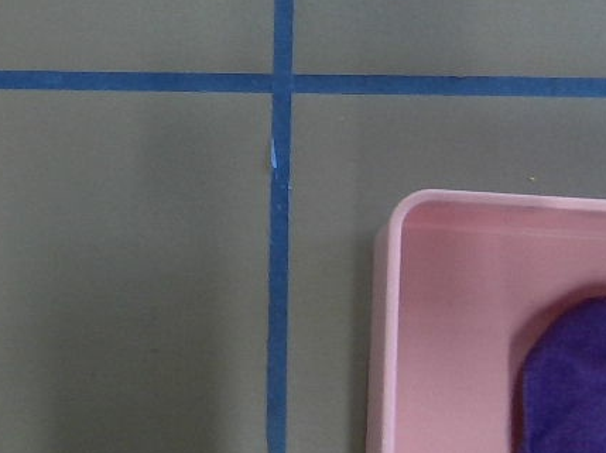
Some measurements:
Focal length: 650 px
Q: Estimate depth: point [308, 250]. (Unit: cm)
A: About 34.1 cm
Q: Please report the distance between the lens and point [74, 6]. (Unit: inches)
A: About 13.3 in
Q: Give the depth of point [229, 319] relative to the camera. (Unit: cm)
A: About 33.9 cm
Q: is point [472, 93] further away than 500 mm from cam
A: No
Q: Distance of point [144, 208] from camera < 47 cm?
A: Yes
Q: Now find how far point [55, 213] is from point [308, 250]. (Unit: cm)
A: About 13.4 cm
